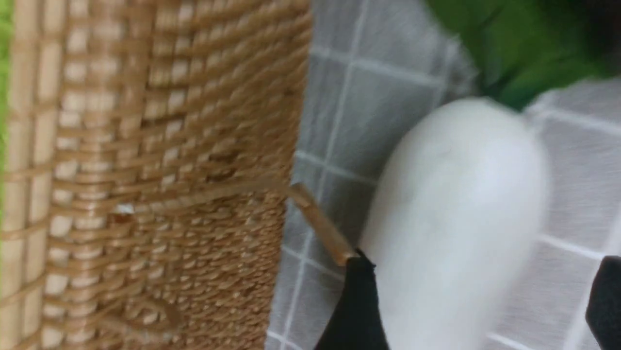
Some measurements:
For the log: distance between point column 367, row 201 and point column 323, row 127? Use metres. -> 0.038 m.
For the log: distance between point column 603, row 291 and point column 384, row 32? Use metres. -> 0.121 m.
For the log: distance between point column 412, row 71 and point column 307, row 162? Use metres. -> 0.060 m.
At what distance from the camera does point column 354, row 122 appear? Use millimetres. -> 189 mm.
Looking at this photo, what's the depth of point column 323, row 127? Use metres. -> 0.195 m.
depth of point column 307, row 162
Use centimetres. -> 20.0 cm.
